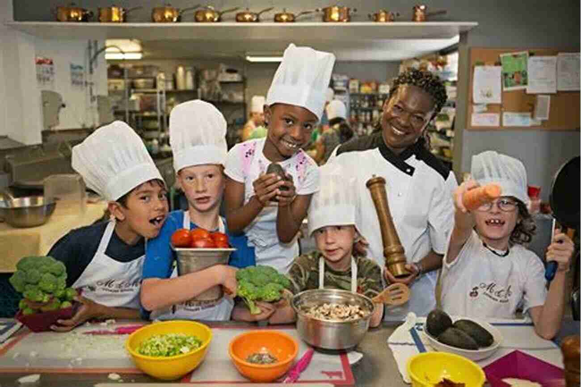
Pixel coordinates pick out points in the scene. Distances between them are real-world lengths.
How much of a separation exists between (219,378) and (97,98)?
4509 mm

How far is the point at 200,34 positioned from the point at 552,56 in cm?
258

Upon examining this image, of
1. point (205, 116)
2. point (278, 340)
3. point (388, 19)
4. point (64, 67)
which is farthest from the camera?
point (64, 67)

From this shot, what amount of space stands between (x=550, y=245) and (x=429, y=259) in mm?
484

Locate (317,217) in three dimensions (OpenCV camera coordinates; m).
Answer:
(0.09, 0.08, 1.56)

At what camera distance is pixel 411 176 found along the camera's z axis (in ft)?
5.90

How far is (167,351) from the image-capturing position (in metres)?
1.17

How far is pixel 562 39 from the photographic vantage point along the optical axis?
11.7 feet

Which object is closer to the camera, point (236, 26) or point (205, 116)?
point (205, 116)

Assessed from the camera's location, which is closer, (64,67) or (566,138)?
(566,138)

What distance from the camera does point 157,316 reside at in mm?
1507

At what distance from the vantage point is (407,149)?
1.83 meters

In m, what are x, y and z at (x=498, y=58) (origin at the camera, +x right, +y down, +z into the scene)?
(1.49, -0.97, 3.56)

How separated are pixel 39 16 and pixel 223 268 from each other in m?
3.19

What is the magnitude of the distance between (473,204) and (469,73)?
260 centimetres

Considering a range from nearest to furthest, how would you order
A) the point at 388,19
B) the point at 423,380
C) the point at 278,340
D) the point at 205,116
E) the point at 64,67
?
the point at 423,380, the point at 278,340, the point at 205,116, the point at 388,19, the point at 64,67

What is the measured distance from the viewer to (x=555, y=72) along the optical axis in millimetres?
3562

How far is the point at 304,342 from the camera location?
1.33m

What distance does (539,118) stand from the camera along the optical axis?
3615 mm

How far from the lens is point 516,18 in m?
3.54

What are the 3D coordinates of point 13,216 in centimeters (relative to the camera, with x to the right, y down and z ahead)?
(-153, 12, 275)

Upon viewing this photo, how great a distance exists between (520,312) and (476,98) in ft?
7.53

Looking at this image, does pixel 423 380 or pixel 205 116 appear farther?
pixel 205 116
